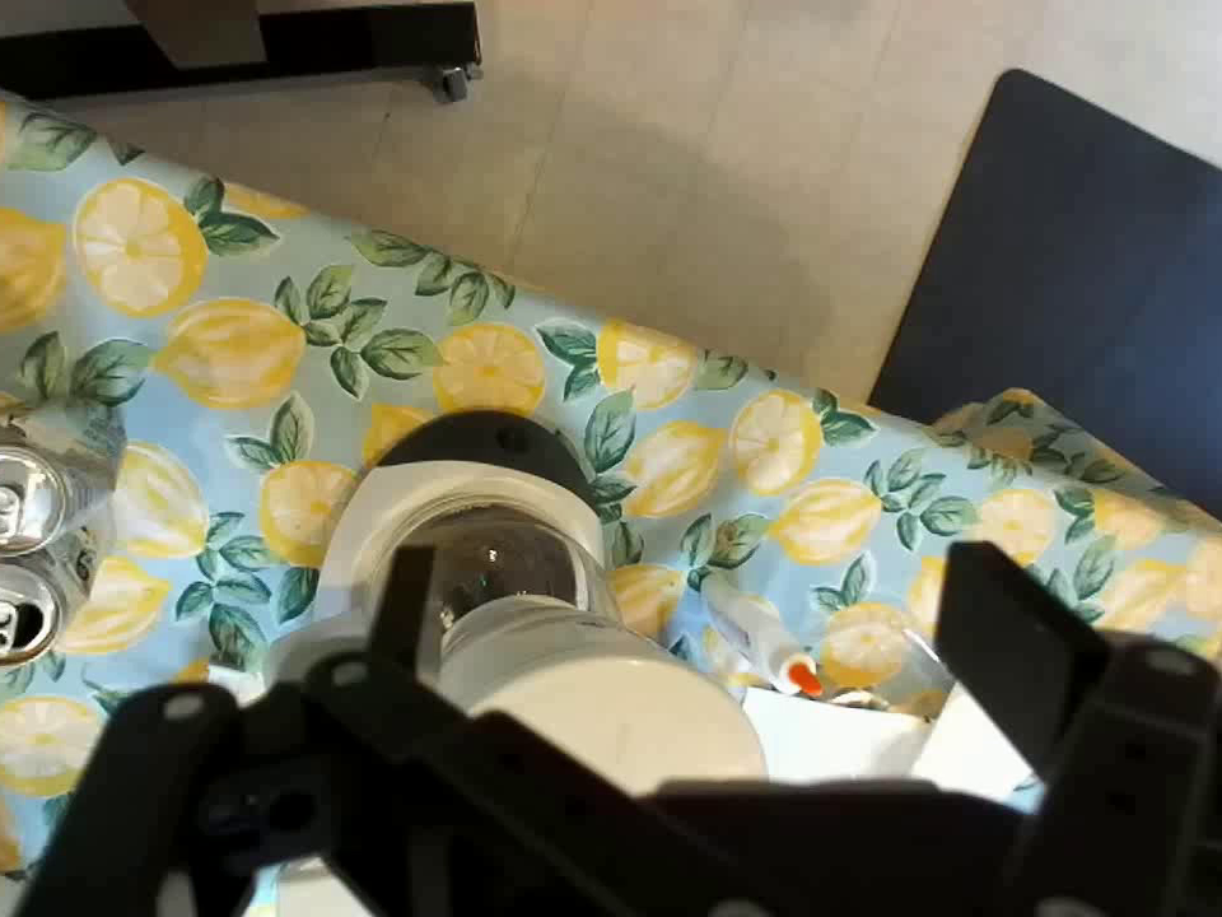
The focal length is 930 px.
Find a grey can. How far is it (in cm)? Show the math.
Position in the image: (13, 596)
Opposite edges: (15, 555), (37, 656)
Size in pixels = sqrt((37 - 15)**2 + (656 - 555)**2) = 103 px
Physical size ~ 5.2 cm
Depth = focal length * physical size / size in pixels = 930 * 5.2 / 103 = 47.0 cm
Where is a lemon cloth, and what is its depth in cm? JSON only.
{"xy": [126, 282], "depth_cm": 57.3}
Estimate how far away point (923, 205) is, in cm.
154.8
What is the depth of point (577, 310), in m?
0.64
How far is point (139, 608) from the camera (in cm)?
62.2
